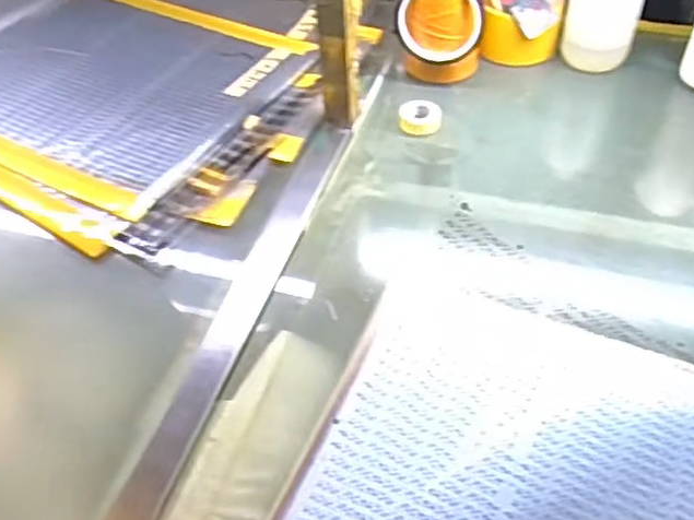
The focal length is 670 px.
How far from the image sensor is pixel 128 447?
0.461 m

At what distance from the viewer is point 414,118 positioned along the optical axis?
2.213ft

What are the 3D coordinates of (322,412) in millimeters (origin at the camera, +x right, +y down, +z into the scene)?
(-17, 106, 465)

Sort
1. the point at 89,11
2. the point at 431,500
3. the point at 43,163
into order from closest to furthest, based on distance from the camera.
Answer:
the point at 431,500 < the point at 43,163 < the point at 89,11

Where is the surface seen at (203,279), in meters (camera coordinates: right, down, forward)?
(-0.116, 0.016, 0.548)

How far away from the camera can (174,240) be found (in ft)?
1.879

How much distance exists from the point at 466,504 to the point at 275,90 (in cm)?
47.2

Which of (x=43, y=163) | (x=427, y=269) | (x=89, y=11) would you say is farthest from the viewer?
(x=89, y=11)

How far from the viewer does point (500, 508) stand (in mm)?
407

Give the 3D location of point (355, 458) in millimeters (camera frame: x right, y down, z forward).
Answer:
(5, 116, 391)

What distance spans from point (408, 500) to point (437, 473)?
0.079ft

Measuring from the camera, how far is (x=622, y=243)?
21.85 inches

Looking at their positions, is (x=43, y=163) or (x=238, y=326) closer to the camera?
(x=238, y=326)

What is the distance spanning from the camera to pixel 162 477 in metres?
0.442

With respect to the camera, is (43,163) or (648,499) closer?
(648,499)

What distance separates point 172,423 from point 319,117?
1.118ft

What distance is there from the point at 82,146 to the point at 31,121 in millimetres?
77

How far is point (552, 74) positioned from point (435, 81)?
0.143 metres

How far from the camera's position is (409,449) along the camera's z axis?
403 mm

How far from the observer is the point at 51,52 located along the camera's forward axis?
771mm

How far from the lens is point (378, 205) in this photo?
24.11 inches

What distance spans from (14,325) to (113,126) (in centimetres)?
24.3

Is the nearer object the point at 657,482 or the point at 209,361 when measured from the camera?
the point at 657,482
